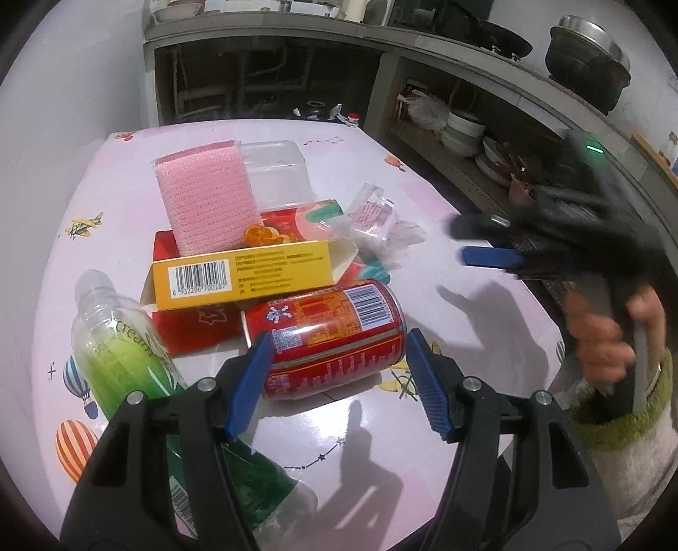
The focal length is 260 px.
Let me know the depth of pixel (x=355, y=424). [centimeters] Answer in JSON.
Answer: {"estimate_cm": 16}
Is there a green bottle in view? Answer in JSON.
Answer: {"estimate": true}
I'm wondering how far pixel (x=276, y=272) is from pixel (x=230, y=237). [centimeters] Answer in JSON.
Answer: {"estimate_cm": 9}
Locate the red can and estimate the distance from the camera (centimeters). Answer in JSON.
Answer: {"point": [326, 335], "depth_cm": 13}
